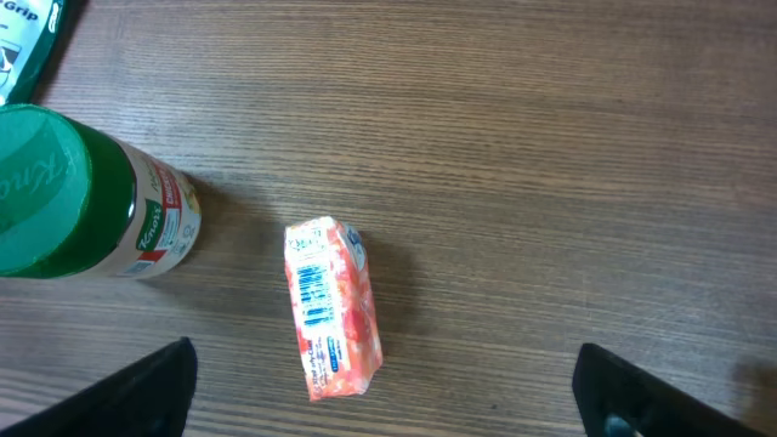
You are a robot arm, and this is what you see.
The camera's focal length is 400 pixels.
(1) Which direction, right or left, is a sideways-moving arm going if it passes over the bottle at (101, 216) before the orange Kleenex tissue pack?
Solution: Right.
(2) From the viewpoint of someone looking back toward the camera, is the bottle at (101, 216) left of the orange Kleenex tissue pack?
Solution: No.
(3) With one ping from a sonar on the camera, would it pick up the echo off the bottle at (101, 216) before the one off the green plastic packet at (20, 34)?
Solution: Yes.
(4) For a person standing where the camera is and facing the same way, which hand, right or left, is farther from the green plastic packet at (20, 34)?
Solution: Right.
